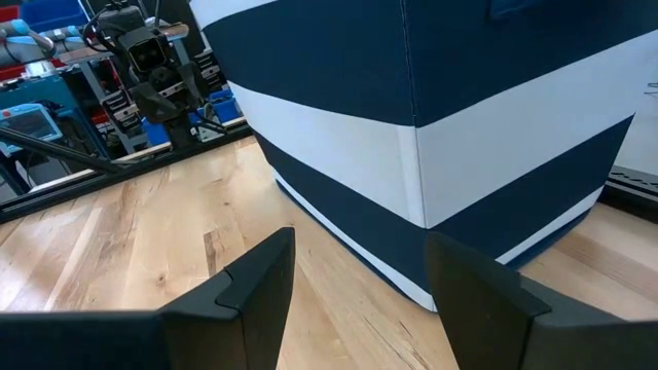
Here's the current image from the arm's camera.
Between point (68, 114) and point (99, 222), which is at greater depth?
I think point (68, 114).
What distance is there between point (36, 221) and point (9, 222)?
It's about 69 millimeters.
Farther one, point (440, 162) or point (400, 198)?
Looks like point (400, 198).
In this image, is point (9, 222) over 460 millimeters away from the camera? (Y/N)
Y.
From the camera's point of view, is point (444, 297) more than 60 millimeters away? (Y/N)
Y.
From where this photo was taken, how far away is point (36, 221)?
I'd say 564 millimeters.
